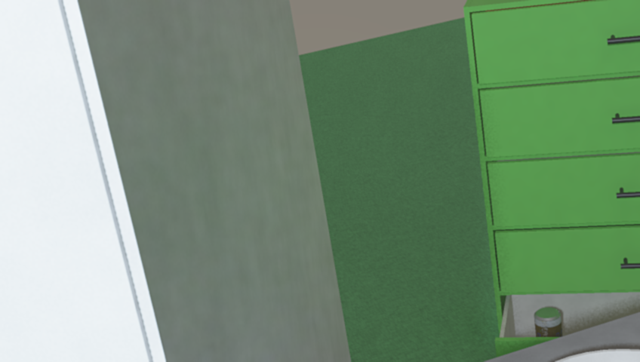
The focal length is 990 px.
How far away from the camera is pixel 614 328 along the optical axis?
3.238 feet

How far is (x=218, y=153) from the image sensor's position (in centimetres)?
36.8

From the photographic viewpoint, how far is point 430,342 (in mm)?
2246

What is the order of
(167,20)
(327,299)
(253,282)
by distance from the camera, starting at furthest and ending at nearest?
1. (327,299)
2. (253,282)
3. (167,20)

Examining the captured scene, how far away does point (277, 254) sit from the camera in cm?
47.1

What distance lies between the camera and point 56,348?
0.863ft

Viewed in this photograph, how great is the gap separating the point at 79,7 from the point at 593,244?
6.085ft

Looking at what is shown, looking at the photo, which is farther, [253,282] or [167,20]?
[253,282]

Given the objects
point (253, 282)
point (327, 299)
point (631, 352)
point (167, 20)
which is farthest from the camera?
point (631, 352)

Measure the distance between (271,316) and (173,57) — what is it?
0.154 meters

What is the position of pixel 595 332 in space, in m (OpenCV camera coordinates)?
(0.273, 0.150, 0.986)

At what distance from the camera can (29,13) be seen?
231 millimetres

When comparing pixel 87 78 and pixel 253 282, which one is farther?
pixel 253 282

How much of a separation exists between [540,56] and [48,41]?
5.614 ft

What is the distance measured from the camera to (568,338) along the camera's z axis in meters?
0.982

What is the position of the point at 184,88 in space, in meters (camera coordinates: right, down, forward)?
(-0.045, -0.031, 0.328)

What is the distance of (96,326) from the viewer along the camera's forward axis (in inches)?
10.24

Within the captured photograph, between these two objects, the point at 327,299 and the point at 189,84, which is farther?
the point at 327,299

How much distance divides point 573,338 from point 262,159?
24.09 inches

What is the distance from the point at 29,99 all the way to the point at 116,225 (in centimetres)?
3.8

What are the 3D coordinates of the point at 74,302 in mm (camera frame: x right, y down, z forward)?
(-64, 31, 258)

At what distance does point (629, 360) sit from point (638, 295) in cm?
131.0

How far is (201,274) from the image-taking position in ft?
1.042
